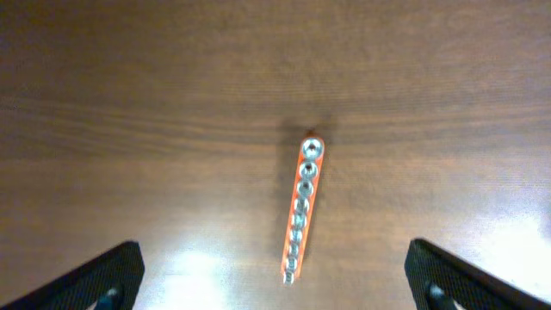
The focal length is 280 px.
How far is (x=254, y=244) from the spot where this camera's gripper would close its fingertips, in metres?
0.159

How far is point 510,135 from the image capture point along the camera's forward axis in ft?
0.653

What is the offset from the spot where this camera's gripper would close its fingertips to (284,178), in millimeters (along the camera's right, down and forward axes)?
(8, -15, 136)

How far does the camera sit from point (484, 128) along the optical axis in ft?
0.659

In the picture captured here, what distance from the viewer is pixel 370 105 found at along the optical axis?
211mm

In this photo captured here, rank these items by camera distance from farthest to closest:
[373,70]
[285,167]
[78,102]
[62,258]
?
1. [62,258]
2. [78,102]
3. [285,167]
4. [373,70]

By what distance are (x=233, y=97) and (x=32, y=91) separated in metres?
0.194

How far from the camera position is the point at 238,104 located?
0.745 feet

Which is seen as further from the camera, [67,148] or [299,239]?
[67,148]

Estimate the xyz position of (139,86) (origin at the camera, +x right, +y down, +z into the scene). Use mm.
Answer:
(-118, -59, 238)

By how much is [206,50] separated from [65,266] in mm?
264

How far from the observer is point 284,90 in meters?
0.219

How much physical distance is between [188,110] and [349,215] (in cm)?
16.0

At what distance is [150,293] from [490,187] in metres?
0.313

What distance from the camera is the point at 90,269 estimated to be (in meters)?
0.071

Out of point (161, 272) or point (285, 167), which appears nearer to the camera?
point (285, 167)

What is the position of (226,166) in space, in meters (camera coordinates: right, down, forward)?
(-0.042, 0.009, 0.238)

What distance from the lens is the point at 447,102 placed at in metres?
0.202

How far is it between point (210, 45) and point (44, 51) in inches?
6.17

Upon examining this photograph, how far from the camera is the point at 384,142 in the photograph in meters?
0.214

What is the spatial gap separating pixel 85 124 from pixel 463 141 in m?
0.317

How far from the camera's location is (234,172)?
23.7cm

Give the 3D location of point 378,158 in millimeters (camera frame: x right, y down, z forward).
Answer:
(79, 2, 217)

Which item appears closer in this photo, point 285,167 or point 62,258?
point 285,167

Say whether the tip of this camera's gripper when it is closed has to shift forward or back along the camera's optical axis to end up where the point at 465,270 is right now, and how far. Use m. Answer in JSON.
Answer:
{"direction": "back", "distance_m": 0.026}

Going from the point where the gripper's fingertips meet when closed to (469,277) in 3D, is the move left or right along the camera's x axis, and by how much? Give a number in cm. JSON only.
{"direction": "right", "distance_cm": 4.7}

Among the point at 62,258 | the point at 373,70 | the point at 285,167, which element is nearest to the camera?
the point at 373,70
